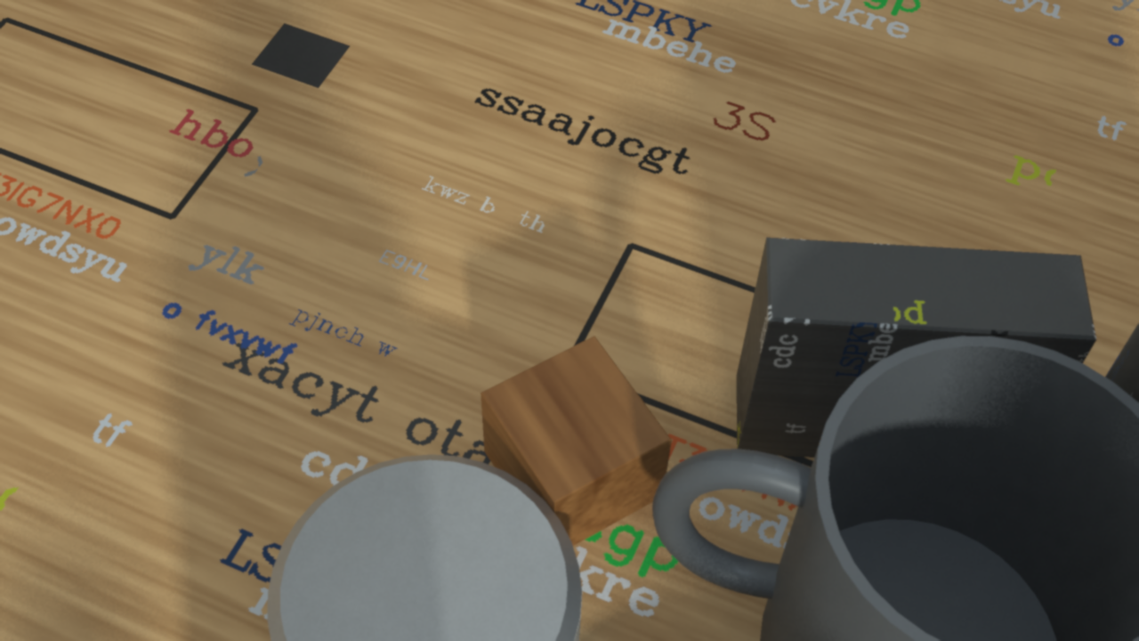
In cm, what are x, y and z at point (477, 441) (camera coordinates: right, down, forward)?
(-2.9, 3.8, 44.6)

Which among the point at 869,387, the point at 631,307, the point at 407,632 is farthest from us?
the point at 631,307

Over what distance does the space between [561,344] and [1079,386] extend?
17.5 centimetres

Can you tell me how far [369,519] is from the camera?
39.2 cm

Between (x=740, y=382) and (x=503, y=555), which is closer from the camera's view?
(x=503, y=555)

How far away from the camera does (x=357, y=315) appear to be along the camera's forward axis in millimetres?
473

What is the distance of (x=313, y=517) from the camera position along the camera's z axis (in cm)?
39.2

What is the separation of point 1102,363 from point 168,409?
0.304 m

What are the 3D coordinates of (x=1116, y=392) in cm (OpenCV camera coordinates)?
(13.3, 1.7, 34.4)

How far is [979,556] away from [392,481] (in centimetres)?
17.5

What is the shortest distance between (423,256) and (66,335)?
0.394ft

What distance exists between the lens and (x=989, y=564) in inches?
16.59

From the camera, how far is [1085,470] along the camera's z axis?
36.8cm

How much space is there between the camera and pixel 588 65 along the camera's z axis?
54.0 cm

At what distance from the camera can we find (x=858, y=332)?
1.268 feet

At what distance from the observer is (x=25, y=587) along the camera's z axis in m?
0.416

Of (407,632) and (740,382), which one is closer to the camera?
(407,632)
